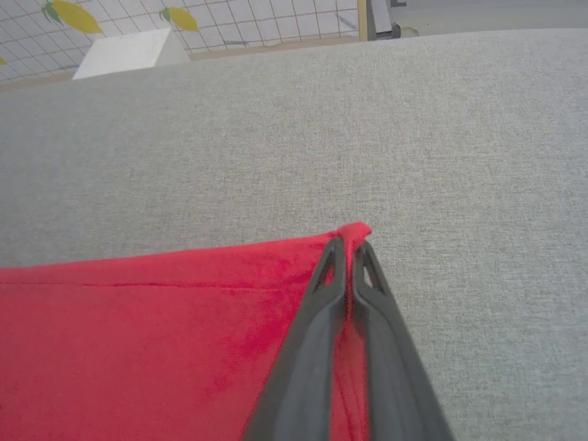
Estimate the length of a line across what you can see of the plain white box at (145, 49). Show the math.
Actual size ≈ 24.3 cm
Edges: (83, 59), (180, 44)
Apparent size = √((180 - 83)² + (59 - 44)²) = 98 px
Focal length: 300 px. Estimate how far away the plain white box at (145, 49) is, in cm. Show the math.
Depth = focal length × actual size / apparent size = 300 × 24.3 / 98 = 74.4 cm
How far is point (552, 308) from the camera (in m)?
0.157
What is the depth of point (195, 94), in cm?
26.5
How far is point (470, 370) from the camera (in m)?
0.148
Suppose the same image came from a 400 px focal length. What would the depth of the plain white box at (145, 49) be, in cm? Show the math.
Depth = focal length × actual size / apparent size = 400 × 24.3 / 98 = 99.2 cm
